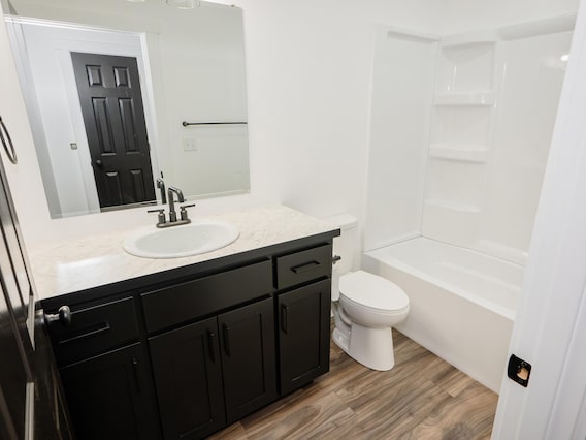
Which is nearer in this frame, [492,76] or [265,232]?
[265,232]

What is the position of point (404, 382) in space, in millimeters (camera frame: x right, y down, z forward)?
(641, 929, 1923)

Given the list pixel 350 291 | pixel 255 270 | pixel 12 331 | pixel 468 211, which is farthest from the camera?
pixel 468 211

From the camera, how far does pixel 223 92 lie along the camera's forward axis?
1.79 meters

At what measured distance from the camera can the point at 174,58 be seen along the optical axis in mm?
1643

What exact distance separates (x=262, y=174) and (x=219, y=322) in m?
0.93

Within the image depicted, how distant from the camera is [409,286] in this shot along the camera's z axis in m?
2.26

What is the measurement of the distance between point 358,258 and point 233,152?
126 centimetres

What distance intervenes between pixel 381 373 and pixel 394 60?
206cm

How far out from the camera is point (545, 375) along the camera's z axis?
21.9 inches

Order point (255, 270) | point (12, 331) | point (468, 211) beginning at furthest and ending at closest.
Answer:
point (468, 211)
point (255, 270)
point (12, 331)

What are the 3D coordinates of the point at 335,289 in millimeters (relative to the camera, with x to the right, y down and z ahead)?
(279, 451, 2197)

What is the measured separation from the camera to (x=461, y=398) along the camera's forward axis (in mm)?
1805

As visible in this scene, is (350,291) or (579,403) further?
(350,291)

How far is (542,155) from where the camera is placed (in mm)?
2190

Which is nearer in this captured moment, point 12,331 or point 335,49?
point 12,331

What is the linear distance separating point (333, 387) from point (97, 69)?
1.94m

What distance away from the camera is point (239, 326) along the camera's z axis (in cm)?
148

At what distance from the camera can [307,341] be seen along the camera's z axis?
1752 mm

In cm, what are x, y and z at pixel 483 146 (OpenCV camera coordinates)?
(143, -55, 251)

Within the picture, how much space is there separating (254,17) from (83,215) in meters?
1.28

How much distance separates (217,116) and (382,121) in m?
1.22

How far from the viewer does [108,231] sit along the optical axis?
165 cm
